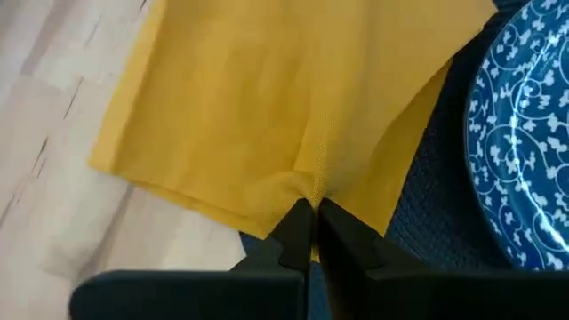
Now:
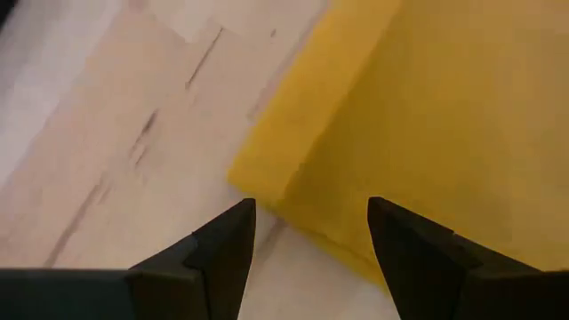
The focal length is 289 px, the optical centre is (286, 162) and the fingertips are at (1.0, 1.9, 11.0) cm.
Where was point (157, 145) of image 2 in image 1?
[51, 155]
